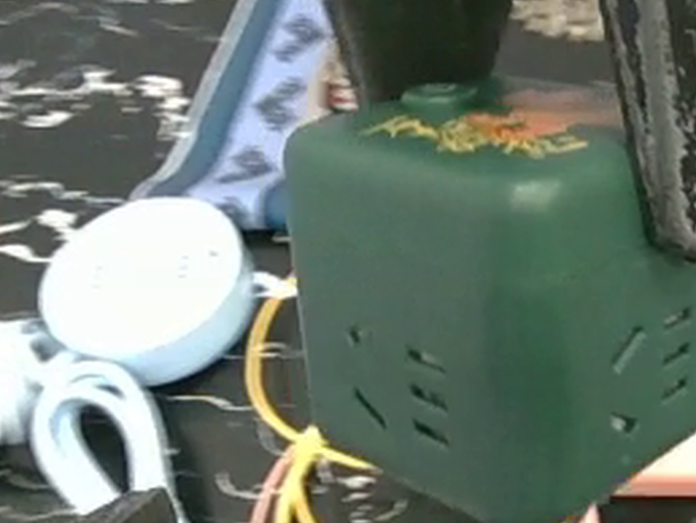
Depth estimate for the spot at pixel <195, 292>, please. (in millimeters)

The spot at pixel <195, 292> sits about 522 mm away.

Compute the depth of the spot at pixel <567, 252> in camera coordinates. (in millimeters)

Estimated at 140 mm.

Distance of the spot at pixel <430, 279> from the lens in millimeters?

It's 151 mm away.

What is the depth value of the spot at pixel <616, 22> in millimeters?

About 140 mm from the camera.

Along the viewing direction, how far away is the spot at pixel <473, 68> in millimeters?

202 mm, roughly.

